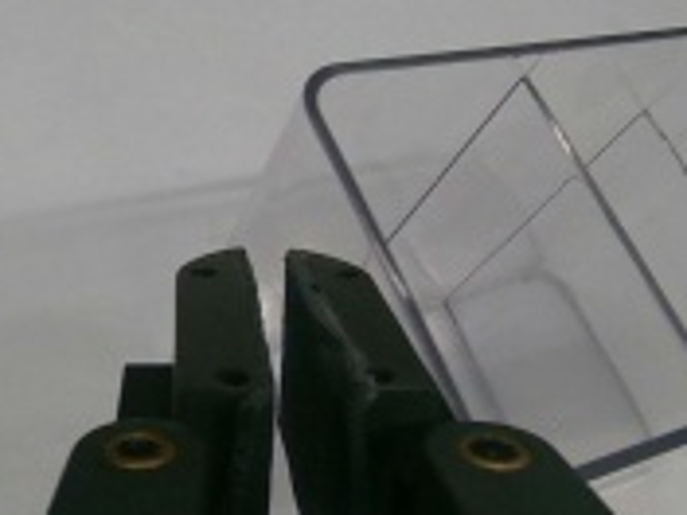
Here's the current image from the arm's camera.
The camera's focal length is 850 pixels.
> distance from camera to pixel x=13, y=251?
19.3 cm
> What's the camera depth reading for pixel x=255, y=169?
23.5 cm
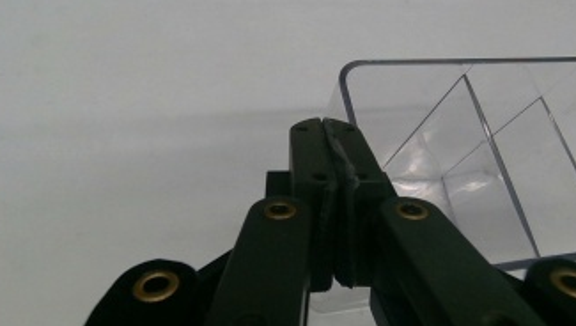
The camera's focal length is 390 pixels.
> distance from camera to pixel x=284, y=78?
22.6 cm
> What's the camera depth reading for pixel x=298, y=209?
7.5 cm
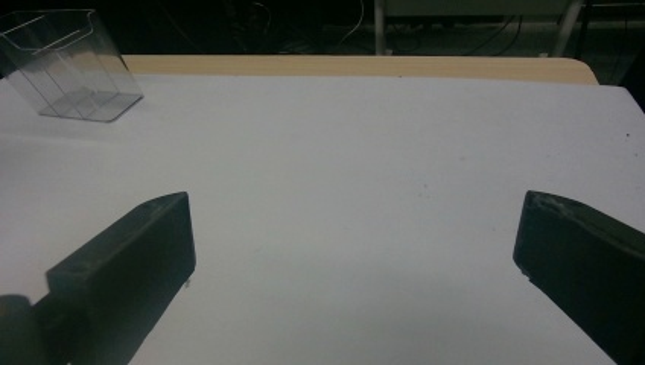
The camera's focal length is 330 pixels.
> distance from camera to pixel x=265, y=225?
23.8 cm
> What's the camera depth reading for pixel x=324, y=307?
19.0 cm
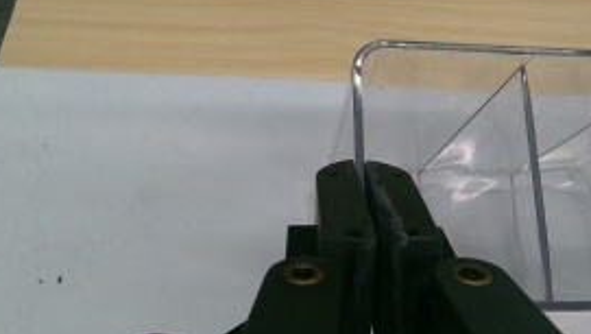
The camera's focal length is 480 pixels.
> distance from camera to pixel x=258, y=53?
26.8 cm
> What's the camera depth reading for pixel x=40, y=62?
26.2 cm
